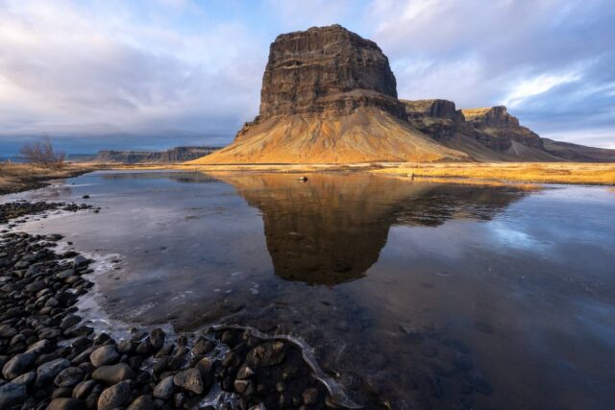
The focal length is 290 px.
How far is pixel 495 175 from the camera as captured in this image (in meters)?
64.2

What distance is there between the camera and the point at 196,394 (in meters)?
5.86

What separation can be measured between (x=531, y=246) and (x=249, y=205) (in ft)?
79.4

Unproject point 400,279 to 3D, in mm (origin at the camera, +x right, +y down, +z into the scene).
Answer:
(3787, 3061, 11703)

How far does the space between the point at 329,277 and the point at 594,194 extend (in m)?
46.0

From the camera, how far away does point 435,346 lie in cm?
750

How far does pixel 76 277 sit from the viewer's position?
11.2 m

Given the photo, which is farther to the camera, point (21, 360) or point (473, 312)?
point (473, 312)

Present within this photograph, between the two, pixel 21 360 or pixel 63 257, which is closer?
pixel 21 360

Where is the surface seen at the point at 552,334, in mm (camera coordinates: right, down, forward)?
(6821, 3618, 7992)

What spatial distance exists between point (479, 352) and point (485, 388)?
1.26m

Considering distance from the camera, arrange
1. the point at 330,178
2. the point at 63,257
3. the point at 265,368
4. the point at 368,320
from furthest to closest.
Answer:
the point at 330,178 → the point at 63,257 → the point at 368,320 → the point at 265,368

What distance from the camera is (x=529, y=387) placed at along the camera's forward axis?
20.2ft

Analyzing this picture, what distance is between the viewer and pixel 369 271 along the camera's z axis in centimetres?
1268

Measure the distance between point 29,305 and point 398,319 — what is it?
11520mm

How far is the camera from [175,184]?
61.8 meters

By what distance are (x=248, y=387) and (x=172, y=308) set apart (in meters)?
4.65

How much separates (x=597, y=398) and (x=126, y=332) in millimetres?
11208

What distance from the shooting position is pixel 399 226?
2088cm

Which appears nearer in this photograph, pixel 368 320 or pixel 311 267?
pixel 368 320

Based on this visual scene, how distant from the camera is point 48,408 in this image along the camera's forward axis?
17.4 feet

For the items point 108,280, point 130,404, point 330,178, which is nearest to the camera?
point 130,404

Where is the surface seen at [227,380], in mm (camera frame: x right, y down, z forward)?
(-1747, 3828, 6238)
